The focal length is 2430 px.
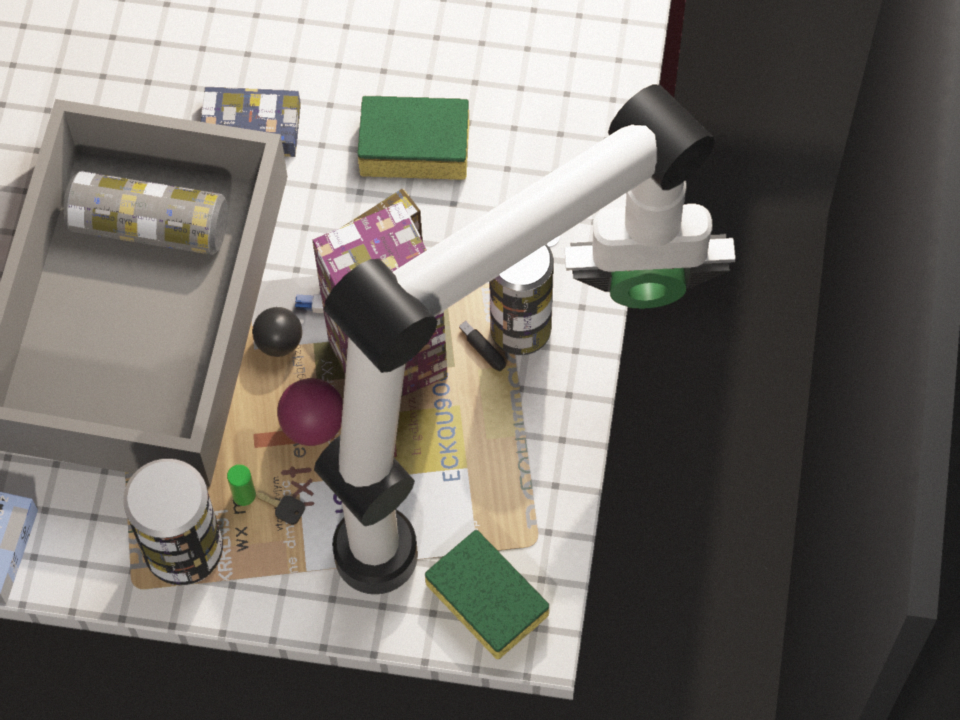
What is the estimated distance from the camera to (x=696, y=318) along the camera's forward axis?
305.6cm

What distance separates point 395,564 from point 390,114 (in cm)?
41.8

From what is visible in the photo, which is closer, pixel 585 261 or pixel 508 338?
pixel 585 261

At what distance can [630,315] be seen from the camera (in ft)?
10.035

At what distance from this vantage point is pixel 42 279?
2.115 metres

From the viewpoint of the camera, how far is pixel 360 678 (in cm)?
286.7

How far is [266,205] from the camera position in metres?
2.078

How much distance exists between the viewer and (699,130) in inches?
68.12

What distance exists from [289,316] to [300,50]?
0.290m

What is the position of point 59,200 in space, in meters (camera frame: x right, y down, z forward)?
(-0.369, -0.140, 2.135)

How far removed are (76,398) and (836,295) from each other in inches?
40.28

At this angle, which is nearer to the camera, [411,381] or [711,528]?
[411,381]

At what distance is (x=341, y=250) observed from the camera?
6.278ft

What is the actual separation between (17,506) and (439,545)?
1.144ft

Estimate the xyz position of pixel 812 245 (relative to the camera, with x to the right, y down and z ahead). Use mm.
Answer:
(423, -146, 3096)

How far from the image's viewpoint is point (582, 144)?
2.169m

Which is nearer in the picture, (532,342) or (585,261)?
(585,261)

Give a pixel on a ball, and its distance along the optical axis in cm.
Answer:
(277, 331), 205.0 cm
